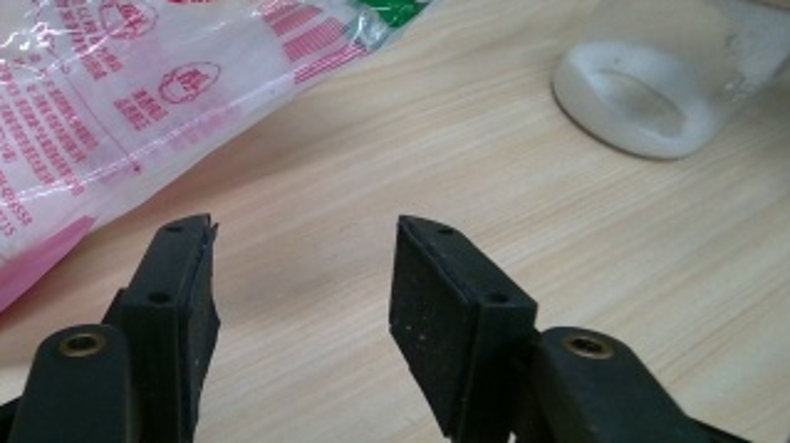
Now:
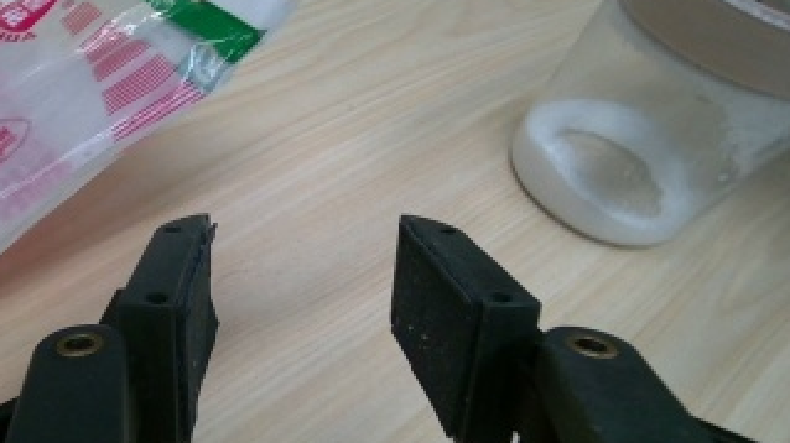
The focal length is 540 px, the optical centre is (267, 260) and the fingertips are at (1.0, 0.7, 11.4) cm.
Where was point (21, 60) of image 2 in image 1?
[205, 17]
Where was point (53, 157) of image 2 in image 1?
[243, 91]
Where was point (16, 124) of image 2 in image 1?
[205, 67]
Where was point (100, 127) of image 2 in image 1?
[283, 71]
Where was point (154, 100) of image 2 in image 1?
[329, 53]
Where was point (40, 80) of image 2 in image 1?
[224, 33]
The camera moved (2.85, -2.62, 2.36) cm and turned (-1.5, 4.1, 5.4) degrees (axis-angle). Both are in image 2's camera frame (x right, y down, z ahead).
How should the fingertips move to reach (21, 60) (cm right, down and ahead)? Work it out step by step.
In image 1: (205, 17)
Lens distortion: small
With the camera's turn undone = (205, 17) rotated by (1.5, -4.1, -5.4) degrees = (141, 6)
Parallax in x = 141 - 21 = 120 px
Pixels from centre = 141 - 267 = -126 px
Depth = (focal length * move right - pixels from centre * move ahead) / parallax = (540 * 2.85 - (-126) * 2.36) / 120 = (1539 - (-297.36)) / 120 = 1836.36 / 120 = 15.3 cm
Right of the camera = (x - centre x) * depth / focal length = (21 - 267) * 15.3 / 540 = -7.0 cm
Down from the camera = (y - centre y) * depth / focal length = (60 - 260) * 15.3 / 540 = -5.7 cm
From the fingertips = (right, down, depth) - fingertips = (-7.0, -5.7, 15.3) - (1.0, 0.7, 11.4) = (-8.0, -6.4, 3.9) cm
Between the fingers? no
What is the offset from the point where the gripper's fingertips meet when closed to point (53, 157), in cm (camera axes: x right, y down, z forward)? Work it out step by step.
In image 1: (243, 91)
Lens distortion: small
With the camera's turn undone = (243, 91) rotated by (1.5, -4.1, -5.4) degrees = (187, 79)
Parallax in x = 187 - 53 = 134 px
Pixels from centre = 187 - 267 = -80 px
Depth = (focal length * move right - pixels from centre * move ahead) / parallax = (540 * 2.85 - (-80) * 2.36) / 134 = (1539 - (-188.8)) / 134 = 1727.8 / 134 = 12.9 cm
Right of the camera = (x - centre x) * depth / focal length = (53 - 267) * 12.9 / 540 = -5.1 cm
Down from the camera = (y - centre y) * depth / focal length = (157 - 260) * 12.9 / 540 = -2.5 cm
From the fingertips = (right, down, depth) - fingertips = (-5.1, -2.5, 12.9) - (1.0, 0.7, 11.4) = (-6.1, -3.2, 1.5) cm
Between the fingers? no
